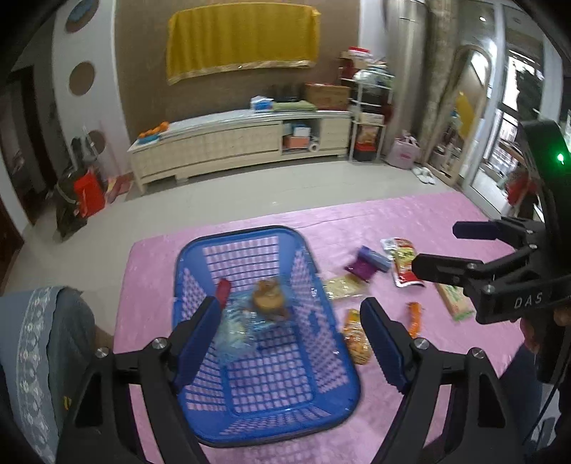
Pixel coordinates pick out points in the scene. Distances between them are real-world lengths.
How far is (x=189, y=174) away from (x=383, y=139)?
5.494 feet

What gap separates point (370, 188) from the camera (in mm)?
1481

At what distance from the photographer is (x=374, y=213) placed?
558 mm

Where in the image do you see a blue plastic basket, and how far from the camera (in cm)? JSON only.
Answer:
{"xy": [328, 361], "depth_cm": 22.1}

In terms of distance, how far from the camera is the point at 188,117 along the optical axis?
4.816ft

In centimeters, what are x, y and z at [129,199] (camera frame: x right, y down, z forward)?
(-126.9, -32.1, 137.1)

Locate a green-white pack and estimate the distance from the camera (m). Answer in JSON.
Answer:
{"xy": [455, 300], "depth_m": 0.349}

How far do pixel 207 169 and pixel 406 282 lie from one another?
4.942ft

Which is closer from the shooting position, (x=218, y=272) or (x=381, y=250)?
(x=218, y=272)

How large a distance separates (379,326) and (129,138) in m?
2.109

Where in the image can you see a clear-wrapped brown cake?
(268,298)

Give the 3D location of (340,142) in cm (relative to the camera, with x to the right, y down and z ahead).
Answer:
(43.0, -82.3, 168.3)

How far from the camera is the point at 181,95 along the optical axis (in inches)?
51.36

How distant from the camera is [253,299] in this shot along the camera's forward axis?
0.316 metres

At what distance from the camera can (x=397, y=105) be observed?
147.6 cm

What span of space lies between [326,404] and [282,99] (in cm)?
184.3

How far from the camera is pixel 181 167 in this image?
140.2 cm

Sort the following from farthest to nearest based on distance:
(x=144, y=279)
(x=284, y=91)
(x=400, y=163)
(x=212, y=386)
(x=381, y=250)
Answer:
(x=400, y=163), (x=284, y=91), (x=381, y=250), (x=144, y=279), (x=212, y=386)

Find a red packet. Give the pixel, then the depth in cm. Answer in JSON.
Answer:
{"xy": [223, 291], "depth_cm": 32.0}

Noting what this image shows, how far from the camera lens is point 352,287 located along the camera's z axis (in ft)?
1.247

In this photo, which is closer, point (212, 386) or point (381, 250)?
point (212, 386)
